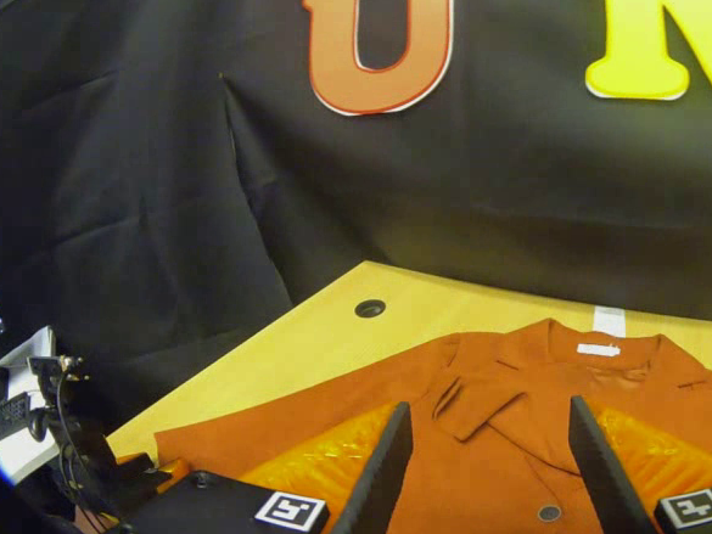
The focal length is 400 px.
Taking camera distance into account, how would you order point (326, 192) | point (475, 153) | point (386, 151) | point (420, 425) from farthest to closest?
point (326, 192)
point (386, 151)
point (475, 153)
point (420, 425)

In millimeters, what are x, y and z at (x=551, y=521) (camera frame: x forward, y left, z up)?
(249, -145, -267)

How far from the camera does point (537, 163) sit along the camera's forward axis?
0.429 metres

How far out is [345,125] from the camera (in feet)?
1.960

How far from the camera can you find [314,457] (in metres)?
0.112

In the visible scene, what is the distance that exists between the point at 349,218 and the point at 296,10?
0.463 m

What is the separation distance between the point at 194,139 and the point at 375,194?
437 millimetres

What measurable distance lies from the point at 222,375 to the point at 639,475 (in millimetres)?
616

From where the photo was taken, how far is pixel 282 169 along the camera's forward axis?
30.50 inches

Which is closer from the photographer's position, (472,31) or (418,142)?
(472,31)

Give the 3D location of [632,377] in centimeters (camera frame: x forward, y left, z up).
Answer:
(36.7, -31.9, -16.3)

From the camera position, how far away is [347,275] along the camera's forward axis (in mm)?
820

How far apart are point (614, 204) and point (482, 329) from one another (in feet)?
0.935

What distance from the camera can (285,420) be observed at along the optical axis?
475mm

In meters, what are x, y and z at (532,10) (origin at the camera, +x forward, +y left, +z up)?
(0.330, -0.176, 0.345)

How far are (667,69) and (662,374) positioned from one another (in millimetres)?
412

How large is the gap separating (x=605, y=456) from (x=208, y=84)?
0.898 meters

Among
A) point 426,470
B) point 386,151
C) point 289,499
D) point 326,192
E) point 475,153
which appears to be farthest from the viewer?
point 326,192

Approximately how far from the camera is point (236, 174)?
0.809 meters

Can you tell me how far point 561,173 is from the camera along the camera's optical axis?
0.413 meters

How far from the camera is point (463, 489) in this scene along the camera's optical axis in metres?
0.315

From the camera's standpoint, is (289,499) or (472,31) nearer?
(289,499)

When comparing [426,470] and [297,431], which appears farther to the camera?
[297,431]
